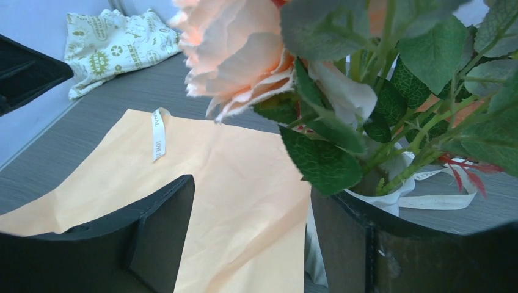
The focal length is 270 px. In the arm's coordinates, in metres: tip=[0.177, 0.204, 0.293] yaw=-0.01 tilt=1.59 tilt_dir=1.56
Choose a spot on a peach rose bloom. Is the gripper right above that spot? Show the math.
Peach rose bloom: pixel (240, 60)
Going straight down, the gripper lands at: (274, 279)
Error right in the picture ≈ 0.009 m (as if seen from straight overhead; perspective puts the point's pixel left of the landing spot)
Error up in the picture ≈ -0.020 m (as if seen from straight overhead; perspective puts the point's pixel above the landing spot)
Picture right, in the arm's axes = (cos(yaw), sin(yaw)) = (cos(-0.01), sin(-0.01)) = (1.000, -0.010)
Picture up, in the arm's axes = (-sin(yaw), cos(yaw)) = (0.010, 1.000)
Move = error right × picture right + error up × picture up = 0.009 × (1.000, -0.010) + (-0.020) × (0.010, 1.000) = (0.009, -0.020) m
Goal = tip + move = (0.177, 0.204) + (0.009, -0.020) = (0.186, 0.184) m
Distance to move = √(0.009² + (-0.020)²) = 0.022 m
Lined up (within 0.02 m)? 0.022 ≥ 0.02, so no
